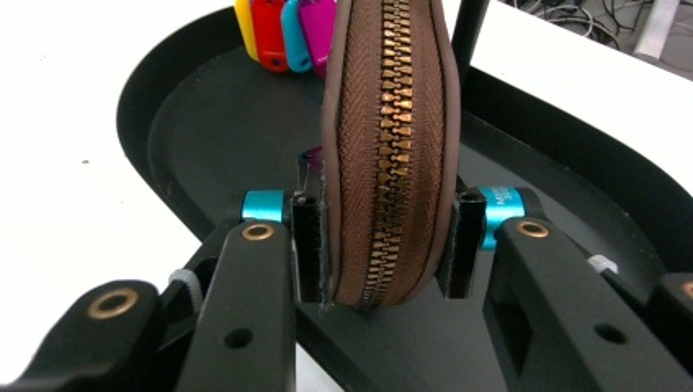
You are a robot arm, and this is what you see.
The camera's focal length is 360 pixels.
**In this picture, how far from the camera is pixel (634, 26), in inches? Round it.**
Maybe 49 in.

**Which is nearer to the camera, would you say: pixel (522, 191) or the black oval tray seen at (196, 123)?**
Pixel (522, 191) is nearer.

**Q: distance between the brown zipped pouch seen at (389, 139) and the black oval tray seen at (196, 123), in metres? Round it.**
Just about 0.17 m.

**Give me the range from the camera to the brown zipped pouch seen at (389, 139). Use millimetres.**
Maybe 78 mm.

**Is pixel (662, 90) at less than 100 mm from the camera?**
no

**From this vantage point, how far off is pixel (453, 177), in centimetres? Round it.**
It's roughly 8 cm from the lens.

